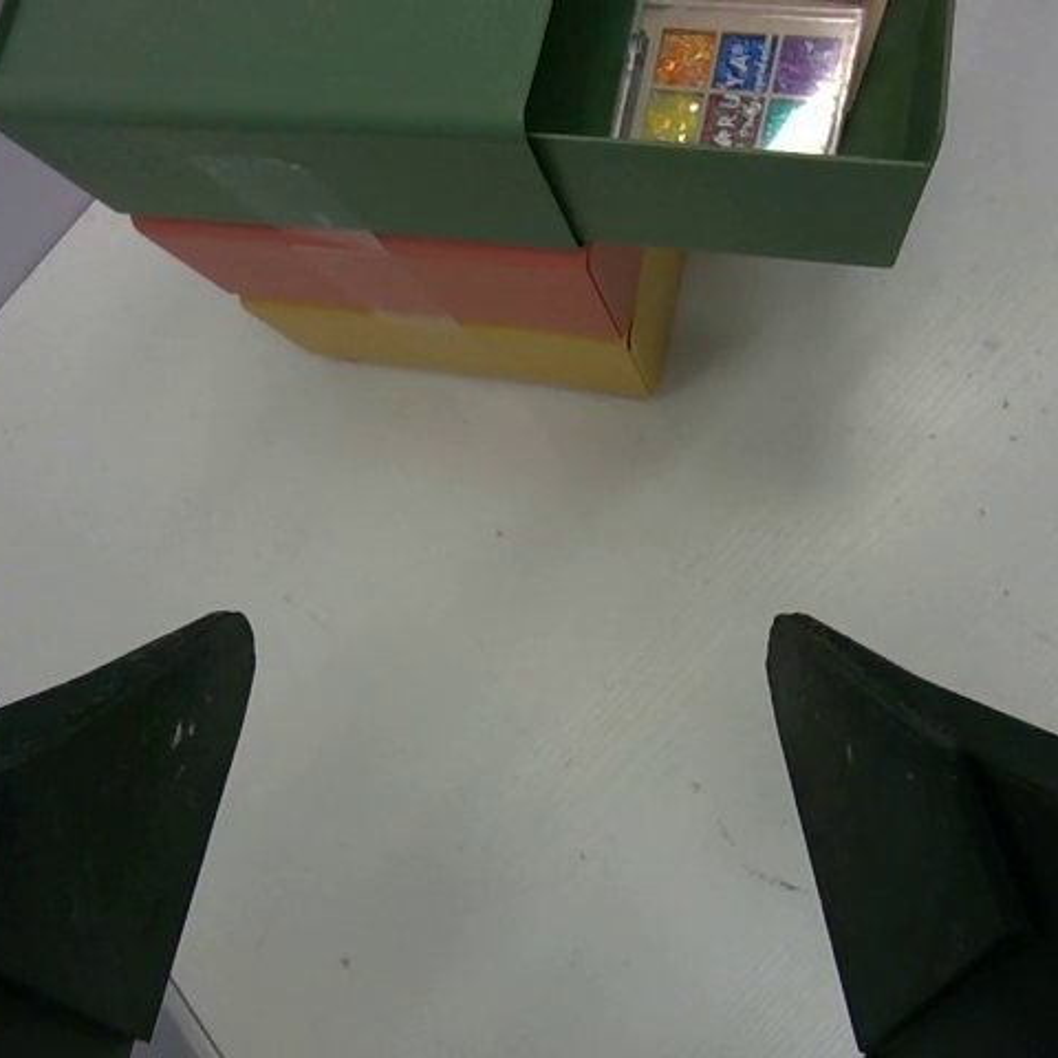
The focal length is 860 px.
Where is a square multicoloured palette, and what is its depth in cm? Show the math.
Position in the image: (726, 76)
Opposite edges: (630, 67), (850, 80)
Size in pixels = sqrt((850 - 630)**2 + (80 - 67)**2) = 220 px
True size ~ 6.9 cm
Depth = focal length * true size / size in pixels = 860 * 6.9 / 220 = 27.0 cm
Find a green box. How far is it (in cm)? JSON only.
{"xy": [441, 120], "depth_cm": 23.4}
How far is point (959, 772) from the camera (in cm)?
8.1
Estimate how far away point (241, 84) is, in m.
0.256
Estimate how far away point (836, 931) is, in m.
0.117
